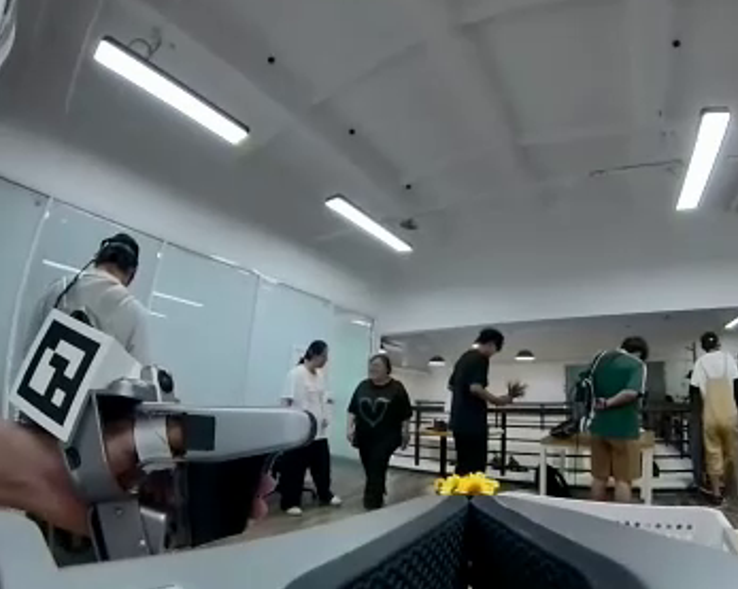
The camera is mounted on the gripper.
1. Between the surface at 447,258 and the surface at 624,249, which is further from where the shot was taken?
the surface at 447,258
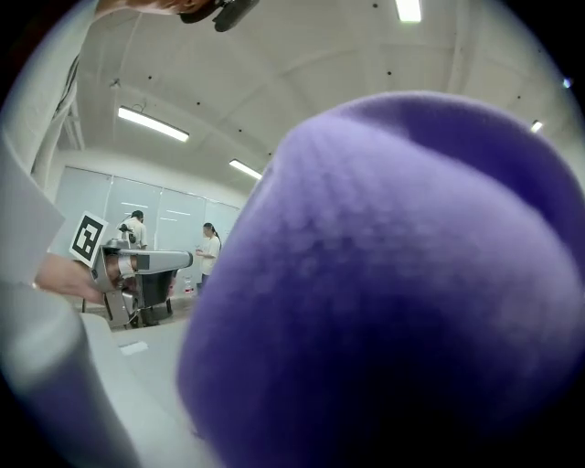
2. Between the surface at 260,162 and the surface at 172,219, which is further from where the shot was taken?
the surface at 260,162
